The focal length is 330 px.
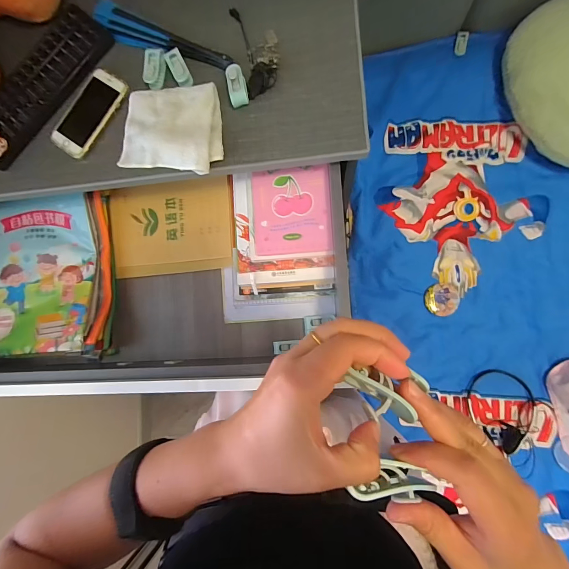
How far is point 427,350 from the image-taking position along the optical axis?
71.8 centimetres

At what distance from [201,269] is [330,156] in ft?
1.065

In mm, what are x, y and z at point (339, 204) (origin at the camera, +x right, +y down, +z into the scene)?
(83, -122, 513)

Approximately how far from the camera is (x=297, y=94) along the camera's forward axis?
493mm

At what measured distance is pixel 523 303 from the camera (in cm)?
72.2

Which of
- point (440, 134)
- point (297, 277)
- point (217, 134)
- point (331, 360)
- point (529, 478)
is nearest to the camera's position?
point (331, 360)

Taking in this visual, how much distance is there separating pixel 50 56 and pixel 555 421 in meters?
1.127

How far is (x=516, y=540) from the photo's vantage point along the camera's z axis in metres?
0.169

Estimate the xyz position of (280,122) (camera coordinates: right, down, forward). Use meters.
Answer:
(-0.006, -0.237, 0.494)

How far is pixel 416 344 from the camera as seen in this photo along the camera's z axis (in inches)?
28.52

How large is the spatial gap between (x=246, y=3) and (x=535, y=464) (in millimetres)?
965

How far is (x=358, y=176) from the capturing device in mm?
753

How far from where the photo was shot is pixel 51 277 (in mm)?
622

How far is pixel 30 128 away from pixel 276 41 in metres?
0.409

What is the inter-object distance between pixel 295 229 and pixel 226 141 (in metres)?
0.168

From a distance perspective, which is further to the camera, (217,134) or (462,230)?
(462,230)

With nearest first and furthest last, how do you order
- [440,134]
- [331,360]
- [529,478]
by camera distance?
[331,360] → [529,478] → [440,134]

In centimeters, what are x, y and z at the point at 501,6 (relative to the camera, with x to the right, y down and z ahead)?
(45.3, -57.9, 72.6)

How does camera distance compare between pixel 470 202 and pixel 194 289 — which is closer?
pixel 194 289

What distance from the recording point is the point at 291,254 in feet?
1.806

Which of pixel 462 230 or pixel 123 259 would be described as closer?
pixel 123 259

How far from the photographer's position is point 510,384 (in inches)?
27.09

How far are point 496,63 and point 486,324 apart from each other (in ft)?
1.902
